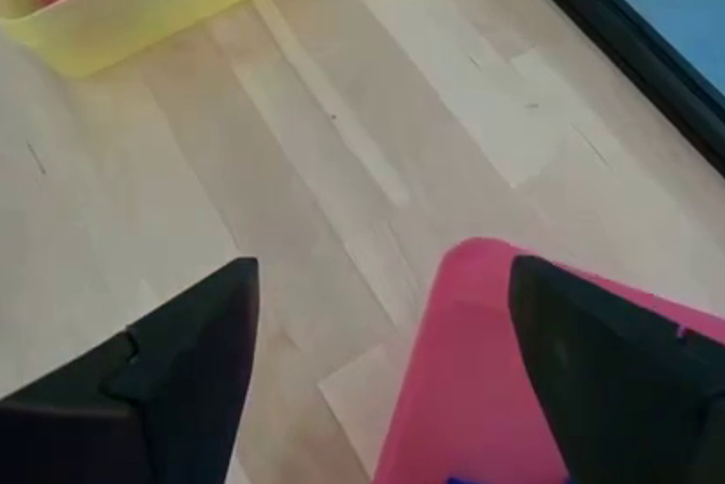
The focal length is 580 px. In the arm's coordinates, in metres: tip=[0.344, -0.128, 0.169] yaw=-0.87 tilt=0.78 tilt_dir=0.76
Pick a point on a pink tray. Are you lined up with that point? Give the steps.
Pink tray: pixel (482, 374)
Spot straight below the gripper: (380, 378)
Offset right in the image ~ 0.050 m
Offset up in the image ~ 0.001 m
Image right, in the arm's axes = (cos(yaw), sin(yaw)) = (cos(-0.87), sin(-0.87)) = (0.645, -0.764)
Image up, in the arm's axes = (-sin(yaw), cos(yaw)) = (0.764, 0.645)
Move = offset right * image right + offset up * image up = 0.050 * (0.645, -0.764) + 0.001 * (0.764, 0.645) = (0.033, -0.038) m
New position = tip + move = (0.344, -0.128) + (0.033, -0.038) = (0.377, -0.166) m
Distance to move = sqrt(0.033**2 + (-0.038)**2) = 0.050 m
Lined up (within 0.02 m)? 0.050 >= 0.02, so no
